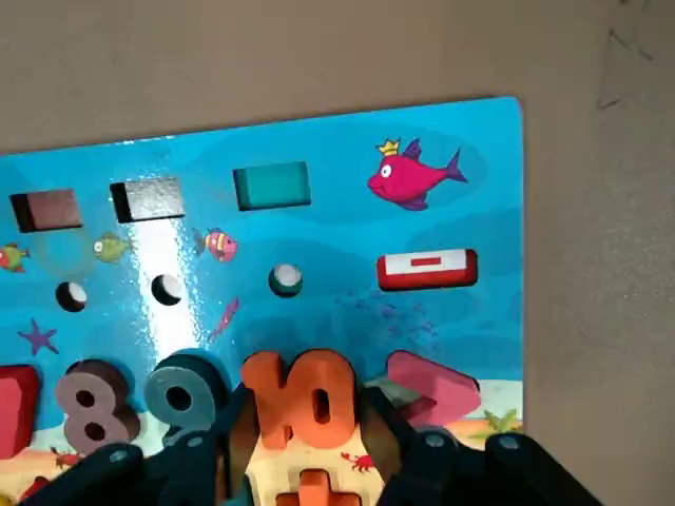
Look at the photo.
Relative to the gripper, how far over to the left or right is the red block at pixel x=19, y=382? Tell me briefly.
=> Something like 11.9 cm left.
Relative to the gripper, how far over to the left or right is the pink block at pixel x=450, y=395? Tell me briefly.
=> Something like 4.9 cm right.
How far away along the pointing direction is the red block at pixel x=19, y=382 from the gripper fingertips? Tell me briefly.
=> Roughly 0.6 cm ahead of the tips.
What's the camera depth reading for the pink block at pixel x=450, y=395? Tell me briefly.
=> That's 14.6 cm.
